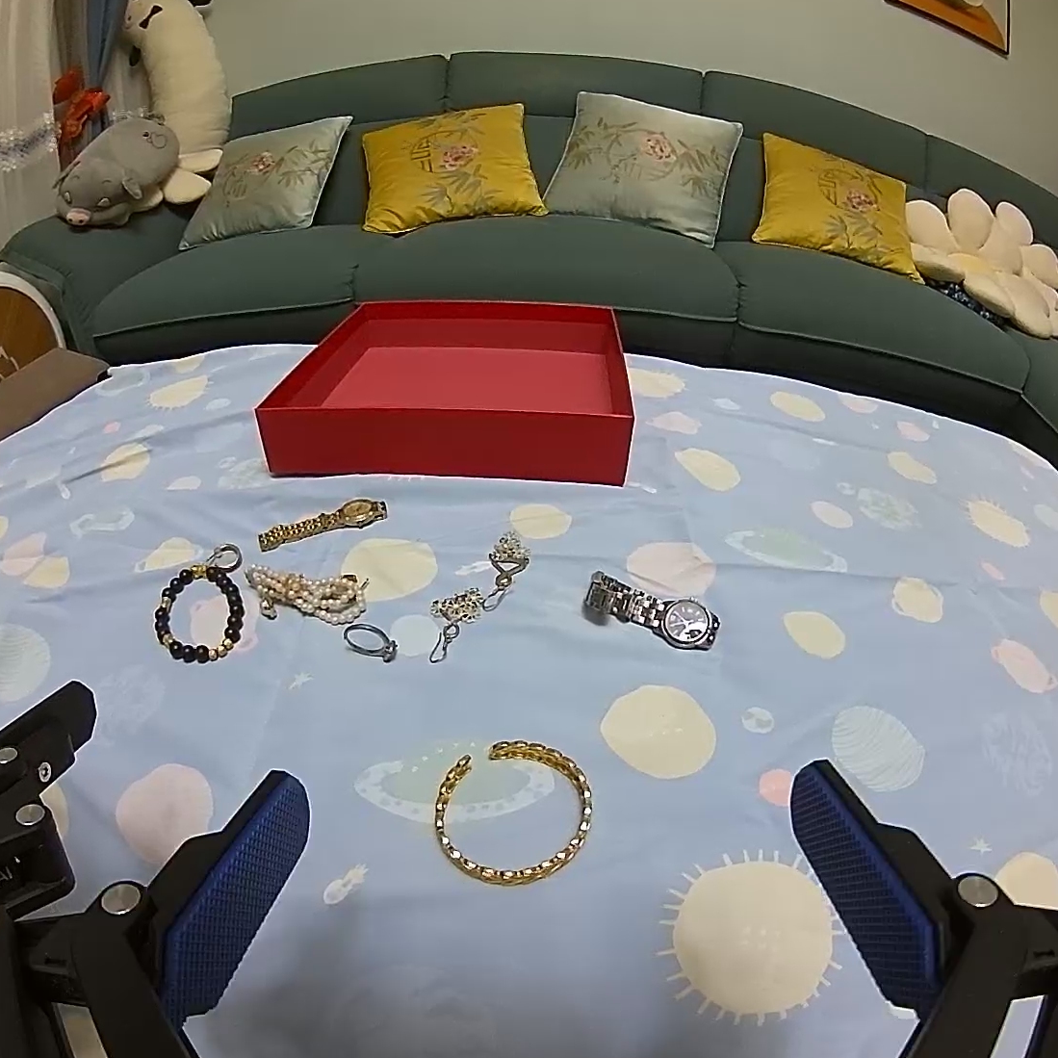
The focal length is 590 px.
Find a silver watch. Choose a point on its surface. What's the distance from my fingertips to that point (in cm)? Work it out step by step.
Where the fingertips would meet: at (549, 758), depth ≈ 12.9 cm
Silver watch: at (651, 613), depth ≈ 28.3 cm
Forward = object depth − fingertip depth = 28.3 − 12.9 = 15.4 cm
Right of the fingertips ≈ 5.0 cm
Down from the fingertips ≈ -2.8 cm
Distance = √(forward² + right² + down²) = √(15.4² + 5.0² + (-2.8)²) = 16.4 cm
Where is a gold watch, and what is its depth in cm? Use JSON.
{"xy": [320, 523], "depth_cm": 32.7}
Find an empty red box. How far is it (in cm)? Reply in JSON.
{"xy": [447, 434], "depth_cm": 34.0}
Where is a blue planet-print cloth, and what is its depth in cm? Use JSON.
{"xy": [881, 645], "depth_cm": 27.2}
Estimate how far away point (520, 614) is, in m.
0.28
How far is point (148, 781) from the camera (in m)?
0.20
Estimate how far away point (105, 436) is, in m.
0.42
